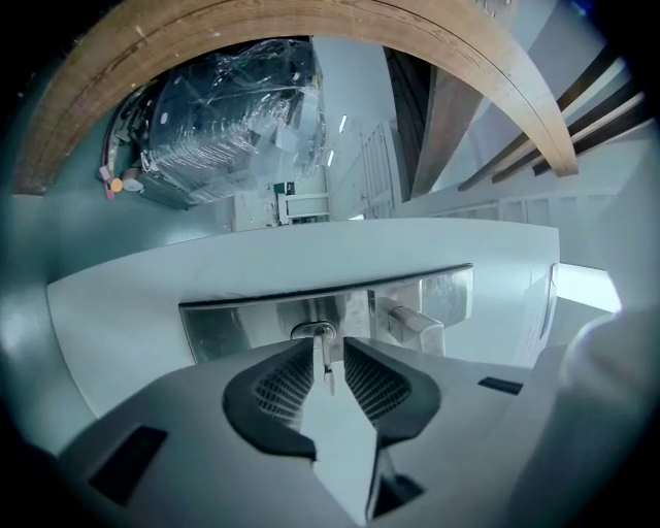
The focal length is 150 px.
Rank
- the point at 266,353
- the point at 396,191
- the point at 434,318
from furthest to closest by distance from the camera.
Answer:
1. the point at 396,191
2. the point at 434,318
3. the point at 266,353

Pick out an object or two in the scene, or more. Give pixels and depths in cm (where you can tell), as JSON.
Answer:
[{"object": "white door", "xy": [124, 299]}, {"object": "keyhole", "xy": [315, 331], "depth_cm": 12.8}, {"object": "key", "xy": [327, 363], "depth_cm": 13.4}, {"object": "steel lock plate", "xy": [232, 326], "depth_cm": 11.9}]

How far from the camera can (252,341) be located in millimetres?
121

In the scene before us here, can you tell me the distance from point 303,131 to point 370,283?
725 millimetres

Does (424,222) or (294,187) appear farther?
(294,187)

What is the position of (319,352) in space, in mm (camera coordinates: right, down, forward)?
(-11, 85, 140)

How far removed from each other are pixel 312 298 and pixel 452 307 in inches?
6.42

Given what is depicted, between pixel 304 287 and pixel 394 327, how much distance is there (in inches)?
3.33

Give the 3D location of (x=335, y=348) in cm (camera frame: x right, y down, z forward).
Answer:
(0.5, 7.9, 13.8)

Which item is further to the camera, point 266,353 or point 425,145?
point 425,145

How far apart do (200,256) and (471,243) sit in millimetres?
311

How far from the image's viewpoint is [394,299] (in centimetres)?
14.0

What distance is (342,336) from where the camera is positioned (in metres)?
0.134

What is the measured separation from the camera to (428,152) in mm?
704

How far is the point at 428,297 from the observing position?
0.147m

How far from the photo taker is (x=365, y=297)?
13.5 centimetres

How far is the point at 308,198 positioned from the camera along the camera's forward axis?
4091 millimetres

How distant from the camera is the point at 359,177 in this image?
2.948 metres
